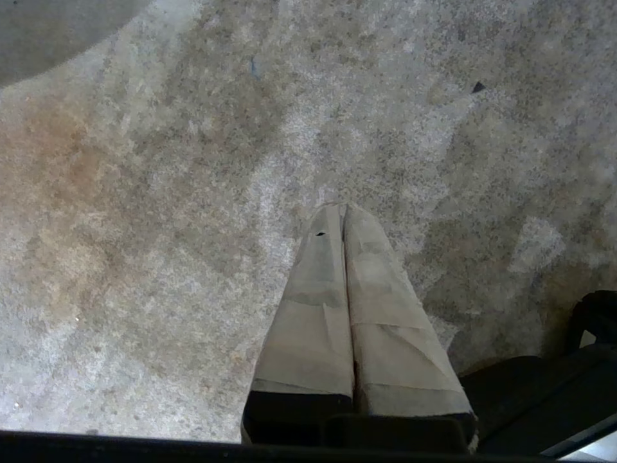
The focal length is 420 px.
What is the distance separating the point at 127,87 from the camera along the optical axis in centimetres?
47.4

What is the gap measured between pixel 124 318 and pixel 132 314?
0.042 feet

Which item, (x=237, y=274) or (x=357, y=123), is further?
(x=237, y=274)

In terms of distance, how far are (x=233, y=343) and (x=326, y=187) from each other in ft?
0.77

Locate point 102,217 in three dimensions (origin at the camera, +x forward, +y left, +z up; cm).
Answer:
(50.7, 25.4, 1.7)

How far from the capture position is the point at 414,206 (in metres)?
0.49

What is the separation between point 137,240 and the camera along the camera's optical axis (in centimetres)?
51.2

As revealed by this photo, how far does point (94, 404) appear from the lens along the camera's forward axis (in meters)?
0.56

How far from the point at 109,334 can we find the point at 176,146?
264mm

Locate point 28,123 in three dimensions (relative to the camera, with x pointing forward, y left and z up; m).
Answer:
(0.487, 0.332, 0.128)

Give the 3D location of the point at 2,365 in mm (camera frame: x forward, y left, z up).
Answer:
(557, 420, -184)

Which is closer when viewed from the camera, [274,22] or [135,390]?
[274,22]

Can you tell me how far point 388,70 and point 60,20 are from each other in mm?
369

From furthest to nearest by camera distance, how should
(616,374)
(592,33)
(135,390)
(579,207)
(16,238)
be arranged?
(135,390) → (16,238) → (579,207) → (592,33) → (616,374)

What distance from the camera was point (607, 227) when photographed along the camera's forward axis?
0.49 m

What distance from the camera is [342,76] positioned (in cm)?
46.5

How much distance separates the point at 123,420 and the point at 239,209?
345 mm

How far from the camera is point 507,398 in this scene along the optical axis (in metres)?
0.35

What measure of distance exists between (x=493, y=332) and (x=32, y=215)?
594 mm

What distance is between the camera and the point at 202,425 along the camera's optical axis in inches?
22.25

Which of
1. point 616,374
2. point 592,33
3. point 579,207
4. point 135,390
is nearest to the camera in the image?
point 616,374

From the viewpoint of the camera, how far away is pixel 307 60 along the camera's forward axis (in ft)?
1.52

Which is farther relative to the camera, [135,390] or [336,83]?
[135,390]
